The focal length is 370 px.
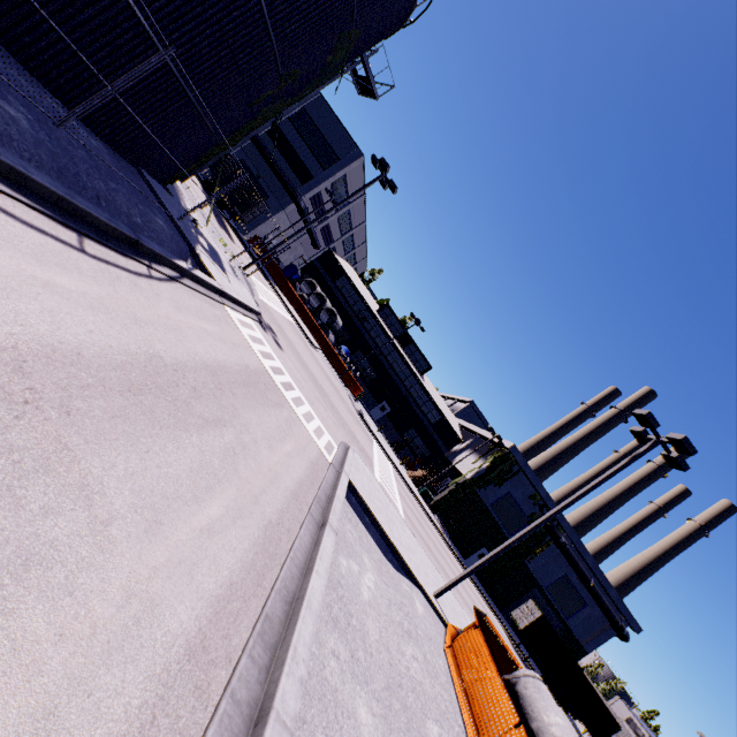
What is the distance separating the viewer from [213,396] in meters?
7.23

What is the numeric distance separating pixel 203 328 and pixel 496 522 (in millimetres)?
37098

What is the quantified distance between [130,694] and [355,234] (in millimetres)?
58607

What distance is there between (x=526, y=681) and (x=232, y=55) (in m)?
19.4

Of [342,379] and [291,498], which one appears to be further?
[342,379]

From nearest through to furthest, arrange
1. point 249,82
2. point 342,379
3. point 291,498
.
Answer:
point 291,498
point 249,82
point 342,379

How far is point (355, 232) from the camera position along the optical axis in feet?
183

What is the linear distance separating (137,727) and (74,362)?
3.58m

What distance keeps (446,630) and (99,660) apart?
40.7 feet

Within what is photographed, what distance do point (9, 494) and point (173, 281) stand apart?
7.63 meters

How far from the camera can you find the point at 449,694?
855 cm

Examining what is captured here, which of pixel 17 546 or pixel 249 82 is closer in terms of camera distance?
pixel 17 546

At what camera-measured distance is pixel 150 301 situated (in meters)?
7.31

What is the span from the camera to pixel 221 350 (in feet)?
30.9

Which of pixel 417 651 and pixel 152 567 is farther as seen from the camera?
pixel 417 651

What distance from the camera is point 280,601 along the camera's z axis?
491cm

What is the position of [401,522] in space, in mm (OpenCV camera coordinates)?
(1467, 6871, 16469)

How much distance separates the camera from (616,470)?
42.8 feet

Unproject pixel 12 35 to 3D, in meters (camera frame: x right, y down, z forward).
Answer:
(-7.93, -7.41, 8.20)

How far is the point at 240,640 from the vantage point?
155 inches

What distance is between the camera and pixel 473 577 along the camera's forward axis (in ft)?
113

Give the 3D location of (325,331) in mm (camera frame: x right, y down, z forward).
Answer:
(-5270, -4567, 44969)

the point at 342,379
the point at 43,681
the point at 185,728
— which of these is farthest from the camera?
the point at 342,379
